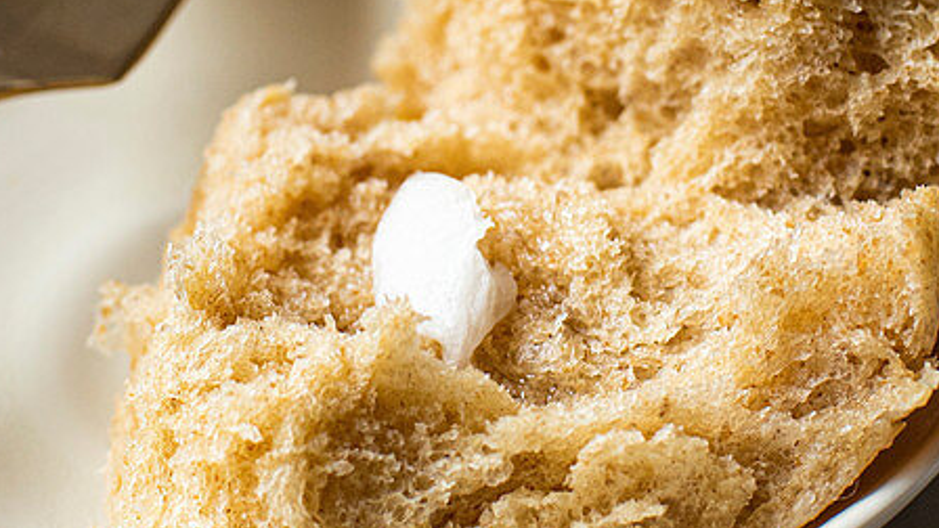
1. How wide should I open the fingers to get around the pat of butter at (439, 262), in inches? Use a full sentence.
To fit around the pat of butter at (439, 262), the fingers should spread 0.5 inches.
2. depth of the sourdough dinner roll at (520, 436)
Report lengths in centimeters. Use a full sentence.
The z-distance from the camera to the sourdough dinner roll at (520, 436) is 31.0 centimeters.
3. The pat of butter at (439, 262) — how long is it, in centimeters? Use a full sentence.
Measured along its longest side, the pat of butter at (439, 262) is about 1.8 centimeters.
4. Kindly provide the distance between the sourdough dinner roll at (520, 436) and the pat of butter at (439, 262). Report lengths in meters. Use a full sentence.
As the crow flies, the sourdough dinner roll at (520, 436) to the pat of butter at (439, 262) is 0.023 meters.
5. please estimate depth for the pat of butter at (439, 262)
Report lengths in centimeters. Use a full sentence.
The estimated depth of the pat of butter at (439, 262) from the camera is 32.7 centimeters.
